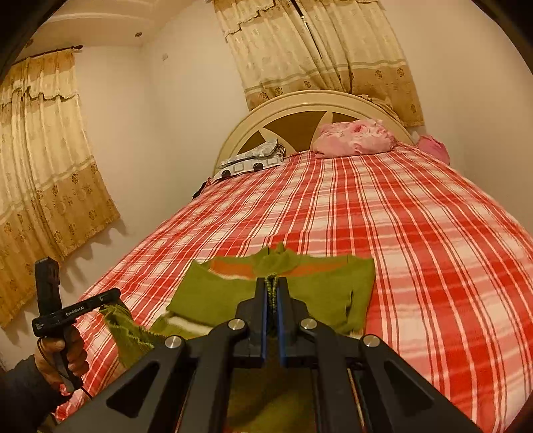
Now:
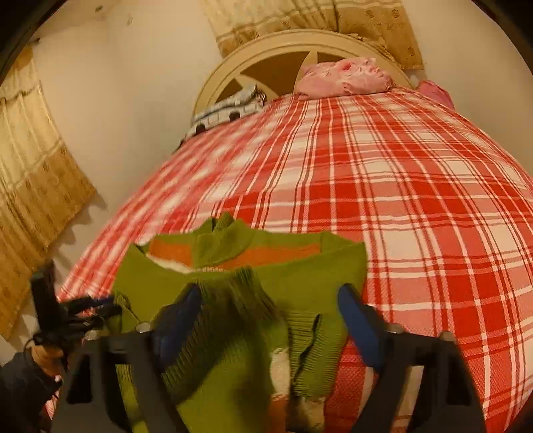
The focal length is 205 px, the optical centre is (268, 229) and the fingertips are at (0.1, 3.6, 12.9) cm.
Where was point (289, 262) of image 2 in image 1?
[328, 271]
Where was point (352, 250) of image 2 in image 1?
[366, 262]
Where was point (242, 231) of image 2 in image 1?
[293, 255]
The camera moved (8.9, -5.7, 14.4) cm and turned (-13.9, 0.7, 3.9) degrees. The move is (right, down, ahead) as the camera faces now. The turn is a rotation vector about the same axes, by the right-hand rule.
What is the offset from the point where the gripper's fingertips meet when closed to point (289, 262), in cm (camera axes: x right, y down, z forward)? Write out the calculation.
Match in image 1: (328, 271)
Lens distortion: small
With the camera's turn undone = (328, 271) rotated by (13.9, -0.7, -3.9) degrees = (325, 217)
Shift in y = 217 - 262 = -45 px
Pixels from centre = 217 - 229 = -12 px
Depth = (focal length * move down - pixels from centre * move ahead) / shift = (205 * (-5.7) - (-12) * 14.4) / (-45) = (-1168.5 - (-172.8)) / (-45) = -995.7 / (-45) = 22.1 cm
Right of the camera = (x - centre x) * depth / focal length = (289 - 268) * 22.1 / 205 = 2.3 cm
Down from the camera = (y - centre y) * depth / focal length = (262 - 229) * 22.1 / 205 = 3.6 cm
Offset = (right, down, depth) - fingertips = (2.3, 3.6, 22.1) - (0.1, 3.6, 12.9) = (2.2, 0.0, 9.2) cm
Between the fingers? no
